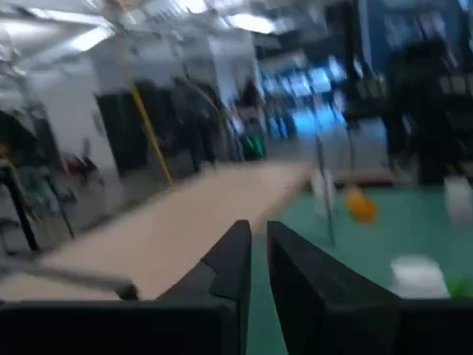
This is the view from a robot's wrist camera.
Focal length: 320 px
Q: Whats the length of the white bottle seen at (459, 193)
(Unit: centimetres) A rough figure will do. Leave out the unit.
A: 8
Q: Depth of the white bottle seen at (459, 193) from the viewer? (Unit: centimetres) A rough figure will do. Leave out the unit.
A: 51
